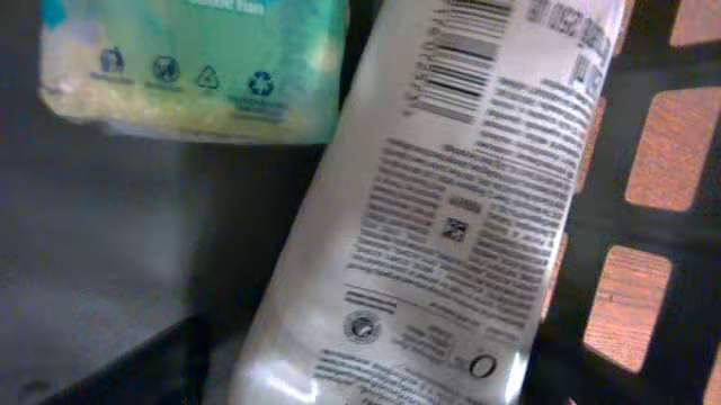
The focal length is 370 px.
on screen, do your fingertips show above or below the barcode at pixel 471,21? The fingertips appear below the barcode at pixel 471,21 in the picture.
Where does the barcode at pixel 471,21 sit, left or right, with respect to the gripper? The barcode at pixel 471,21? right.
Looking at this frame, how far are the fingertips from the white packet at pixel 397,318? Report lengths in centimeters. Around 2.8 centimeters, I'd say.
